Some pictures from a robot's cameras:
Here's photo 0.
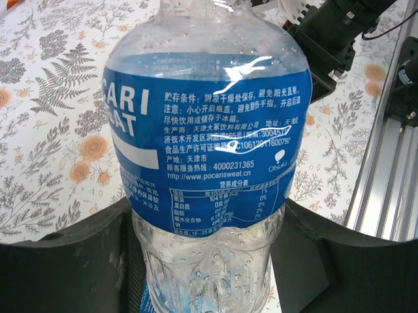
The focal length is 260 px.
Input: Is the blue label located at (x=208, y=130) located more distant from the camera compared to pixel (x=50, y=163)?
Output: no
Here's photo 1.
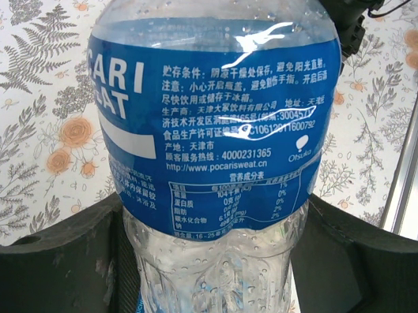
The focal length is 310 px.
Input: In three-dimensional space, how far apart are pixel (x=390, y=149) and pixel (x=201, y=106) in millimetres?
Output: 405
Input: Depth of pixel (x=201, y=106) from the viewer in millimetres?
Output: 58
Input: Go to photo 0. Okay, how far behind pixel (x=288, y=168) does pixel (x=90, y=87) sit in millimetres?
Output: 362
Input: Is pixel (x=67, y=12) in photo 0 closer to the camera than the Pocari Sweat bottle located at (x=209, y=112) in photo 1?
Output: no
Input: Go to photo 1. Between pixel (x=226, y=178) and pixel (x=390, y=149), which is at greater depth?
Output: pixel (x=390, y=149)
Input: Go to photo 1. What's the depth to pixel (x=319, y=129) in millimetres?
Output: 70
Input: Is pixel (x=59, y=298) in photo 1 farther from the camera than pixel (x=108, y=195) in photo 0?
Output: no
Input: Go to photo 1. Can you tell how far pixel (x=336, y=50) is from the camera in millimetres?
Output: 68
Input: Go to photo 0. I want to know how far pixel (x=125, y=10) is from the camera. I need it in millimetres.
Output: 511
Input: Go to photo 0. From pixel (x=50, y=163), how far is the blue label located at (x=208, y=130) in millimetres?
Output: 398
